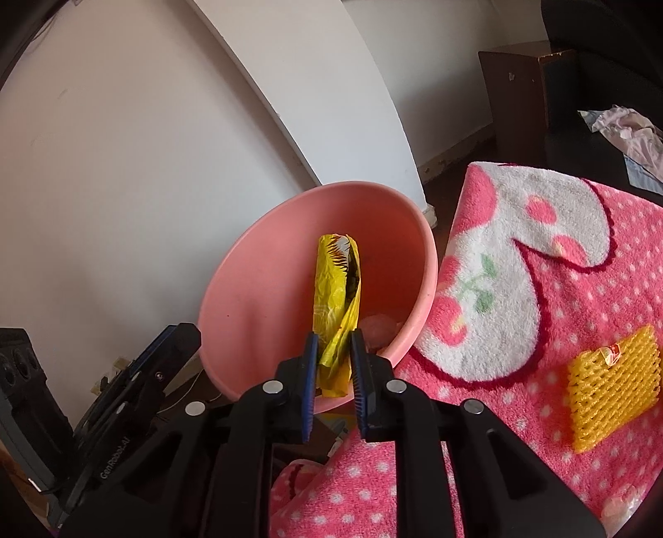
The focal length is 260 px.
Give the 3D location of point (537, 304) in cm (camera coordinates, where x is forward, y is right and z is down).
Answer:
(12.9, 13.6, 2.1)

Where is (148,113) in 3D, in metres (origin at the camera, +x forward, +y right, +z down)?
(0.405, -0.449, -0.388)

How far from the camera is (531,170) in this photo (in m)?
0.174

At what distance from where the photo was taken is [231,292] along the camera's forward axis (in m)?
0.271

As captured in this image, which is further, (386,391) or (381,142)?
(381,142)

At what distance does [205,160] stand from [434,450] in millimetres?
698

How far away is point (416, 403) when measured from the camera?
0.069 meters

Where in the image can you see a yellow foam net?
[609,380]

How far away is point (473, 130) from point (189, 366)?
66.04 inches

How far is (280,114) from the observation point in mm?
465

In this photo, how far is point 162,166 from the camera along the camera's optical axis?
0.507 metres

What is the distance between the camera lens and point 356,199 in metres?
0.252

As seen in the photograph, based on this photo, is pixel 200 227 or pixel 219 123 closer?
pixel 219 123

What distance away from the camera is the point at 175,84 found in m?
0.394

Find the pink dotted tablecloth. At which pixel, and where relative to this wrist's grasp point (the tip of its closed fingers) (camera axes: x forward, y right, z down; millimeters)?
(538, 331), offset (-10, 129, 1)

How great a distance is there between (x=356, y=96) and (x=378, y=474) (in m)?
0.657

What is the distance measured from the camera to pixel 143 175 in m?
0.492

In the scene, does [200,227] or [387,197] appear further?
[200,227]

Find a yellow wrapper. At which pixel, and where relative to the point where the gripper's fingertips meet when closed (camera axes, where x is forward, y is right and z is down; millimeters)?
(335, 289), offset (1, 0, -28)

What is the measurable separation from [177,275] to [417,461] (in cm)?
83.4
